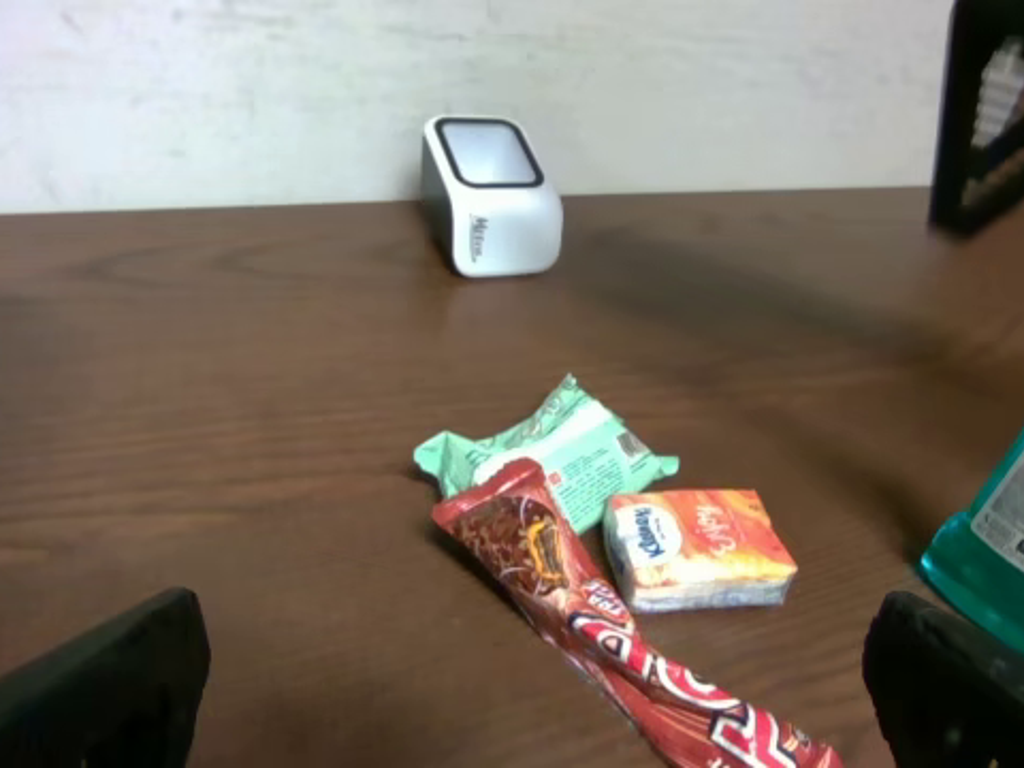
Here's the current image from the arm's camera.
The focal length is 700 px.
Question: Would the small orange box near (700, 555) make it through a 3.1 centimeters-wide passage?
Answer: No.

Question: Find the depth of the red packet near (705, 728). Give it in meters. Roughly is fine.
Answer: Around 0.24 meters.

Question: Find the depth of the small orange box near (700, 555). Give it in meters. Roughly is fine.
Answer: Around 0.30 meters.

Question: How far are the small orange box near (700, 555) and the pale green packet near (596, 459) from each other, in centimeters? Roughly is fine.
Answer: Around 7 centimeters.

